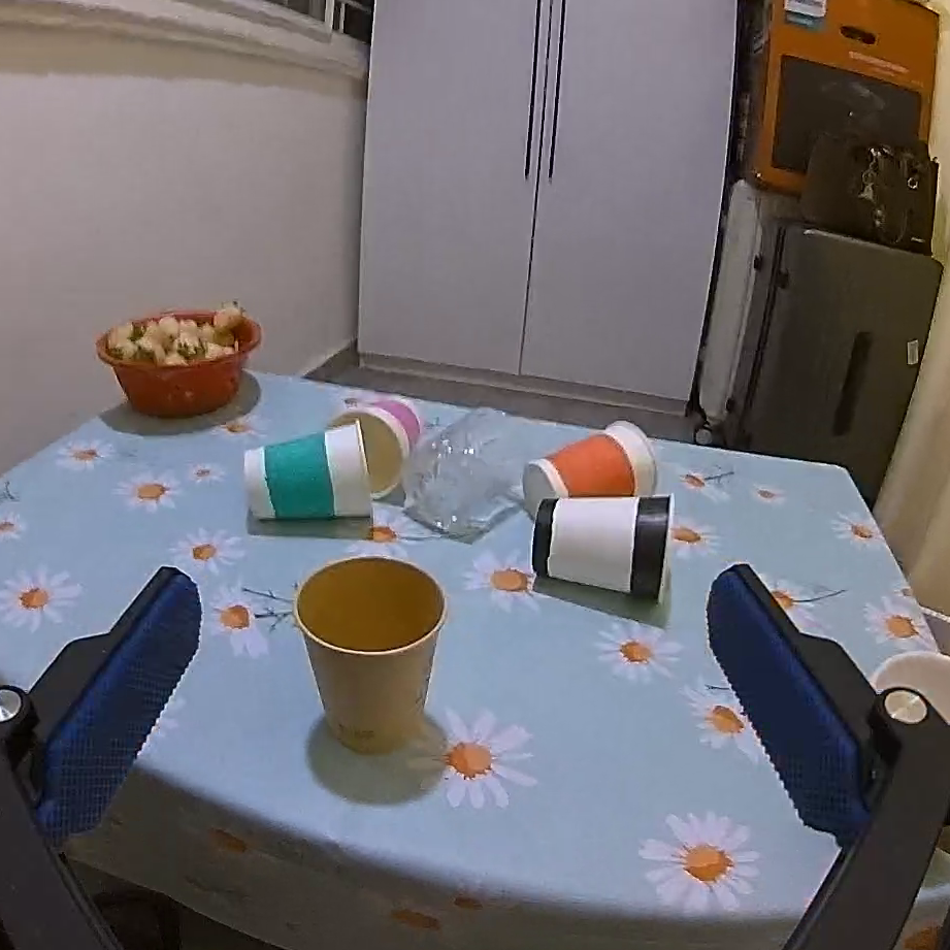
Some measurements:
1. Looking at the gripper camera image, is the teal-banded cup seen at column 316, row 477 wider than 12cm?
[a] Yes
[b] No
[b] No
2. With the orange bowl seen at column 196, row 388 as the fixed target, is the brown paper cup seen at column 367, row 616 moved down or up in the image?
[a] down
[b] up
[b] up
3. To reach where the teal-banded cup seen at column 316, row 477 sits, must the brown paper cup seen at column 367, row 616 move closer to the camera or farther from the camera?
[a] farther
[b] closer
[a] farther
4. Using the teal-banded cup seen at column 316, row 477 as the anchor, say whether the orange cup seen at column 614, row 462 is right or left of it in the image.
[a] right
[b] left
[a] right
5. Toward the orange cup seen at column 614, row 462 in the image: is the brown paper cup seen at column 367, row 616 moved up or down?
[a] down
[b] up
[b] up
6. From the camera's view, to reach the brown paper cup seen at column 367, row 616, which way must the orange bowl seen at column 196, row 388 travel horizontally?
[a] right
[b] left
[a] right
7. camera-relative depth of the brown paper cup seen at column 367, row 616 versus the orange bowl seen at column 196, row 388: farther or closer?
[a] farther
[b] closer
[b] closer
